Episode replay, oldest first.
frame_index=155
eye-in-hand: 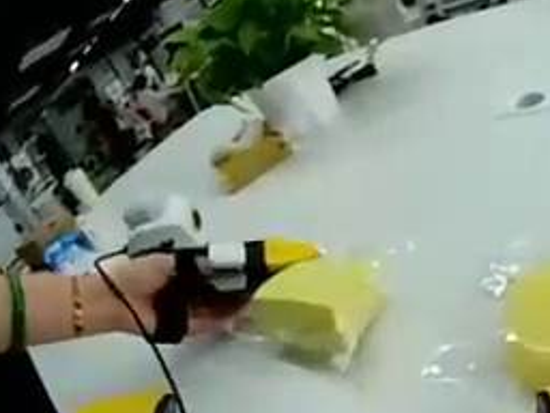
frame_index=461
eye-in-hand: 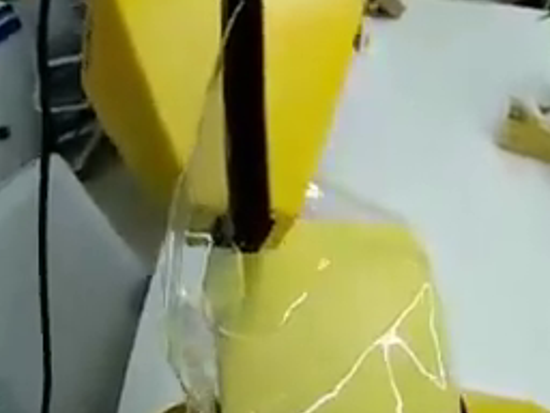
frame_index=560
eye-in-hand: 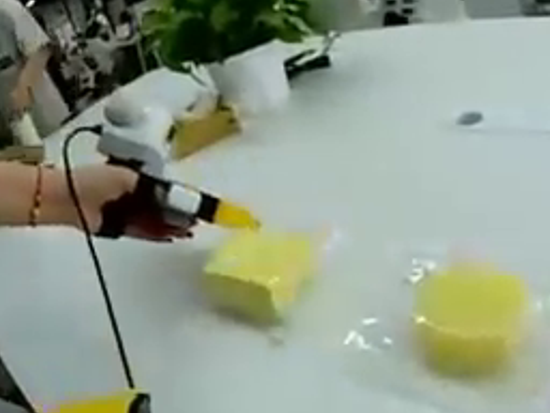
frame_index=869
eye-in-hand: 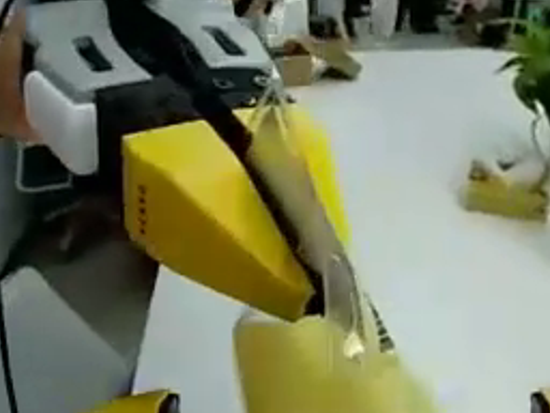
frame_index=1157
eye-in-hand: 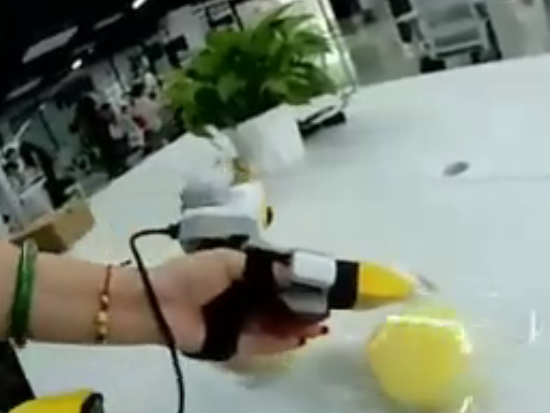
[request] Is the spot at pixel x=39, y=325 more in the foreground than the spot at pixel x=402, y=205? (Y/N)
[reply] Y
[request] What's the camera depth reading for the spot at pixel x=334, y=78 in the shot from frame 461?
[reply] 6.5 cm
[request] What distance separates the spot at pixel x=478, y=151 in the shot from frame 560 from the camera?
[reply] 49.6 cm
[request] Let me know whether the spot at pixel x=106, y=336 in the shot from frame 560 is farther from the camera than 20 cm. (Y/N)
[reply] Y
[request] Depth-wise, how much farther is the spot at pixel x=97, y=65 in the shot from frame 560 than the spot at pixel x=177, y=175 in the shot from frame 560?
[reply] 454.1 cm
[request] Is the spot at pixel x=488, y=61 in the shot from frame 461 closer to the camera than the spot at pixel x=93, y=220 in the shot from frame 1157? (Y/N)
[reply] Y
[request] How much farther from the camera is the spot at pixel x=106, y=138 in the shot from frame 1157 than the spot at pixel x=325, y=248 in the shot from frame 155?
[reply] 533.6 cm
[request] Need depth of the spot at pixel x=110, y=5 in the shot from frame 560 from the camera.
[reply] 527.2 cm
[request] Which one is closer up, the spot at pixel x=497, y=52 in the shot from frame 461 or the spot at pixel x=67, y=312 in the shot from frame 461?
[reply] the spot at pixel x=67, y=312 in the shot from frame 461
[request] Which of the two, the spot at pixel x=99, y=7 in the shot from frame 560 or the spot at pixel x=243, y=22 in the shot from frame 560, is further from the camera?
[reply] the spot at pixel x=99, y=7 in the shot from frame 560
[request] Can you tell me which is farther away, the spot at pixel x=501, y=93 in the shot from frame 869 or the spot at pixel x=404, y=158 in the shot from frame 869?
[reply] the spot at pixel x=501, y=93 in the shot from frame 869
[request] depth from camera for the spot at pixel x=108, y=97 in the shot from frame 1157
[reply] 575.4 cm
